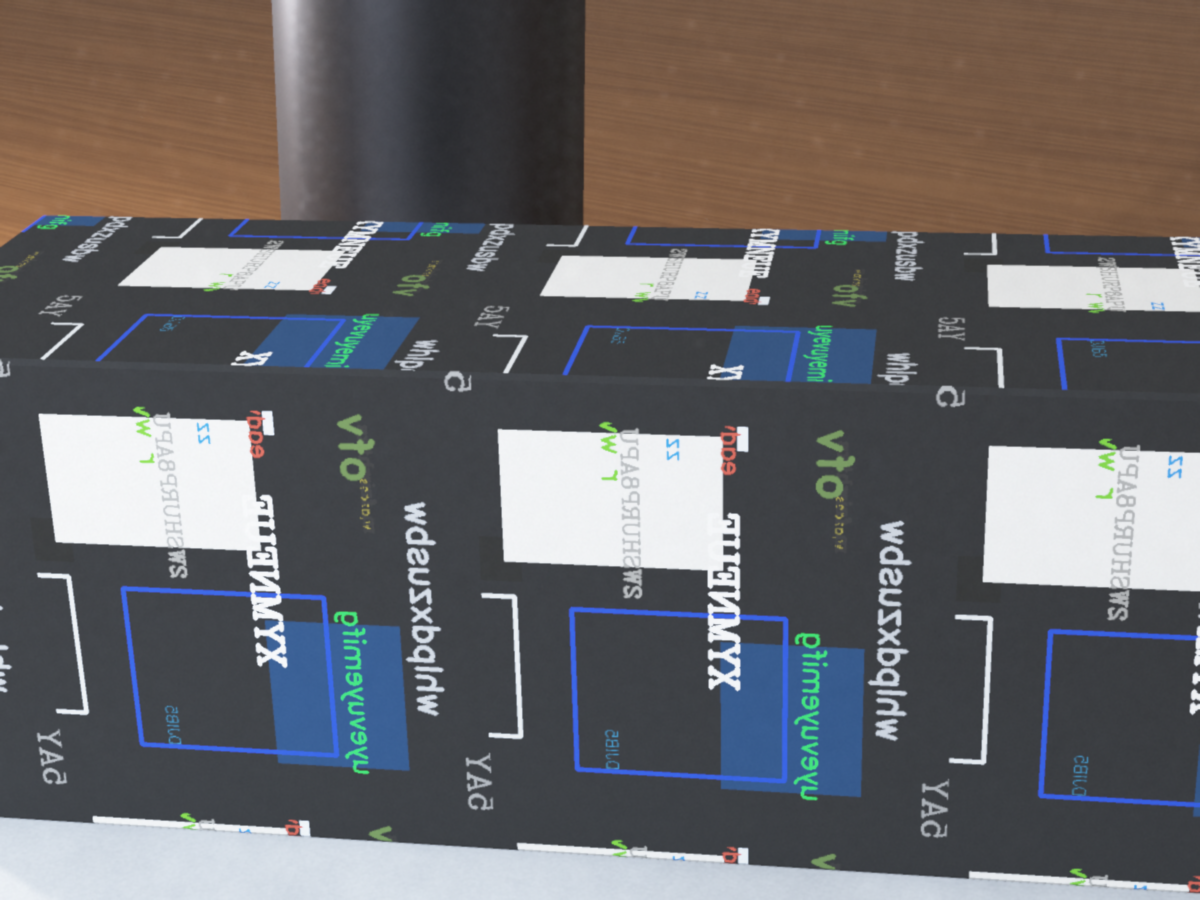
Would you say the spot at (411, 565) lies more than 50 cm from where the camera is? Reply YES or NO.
NO

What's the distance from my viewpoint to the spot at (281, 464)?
30.9 cm

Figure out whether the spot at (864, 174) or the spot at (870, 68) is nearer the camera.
the spot at (864, 174)

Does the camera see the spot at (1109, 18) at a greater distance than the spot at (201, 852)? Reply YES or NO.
YES

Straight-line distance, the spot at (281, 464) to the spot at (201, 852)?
6.5 cm

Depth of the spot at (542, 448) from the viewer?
30.2 cm

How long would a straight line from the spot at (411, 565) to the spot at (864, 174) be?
98.9 cm

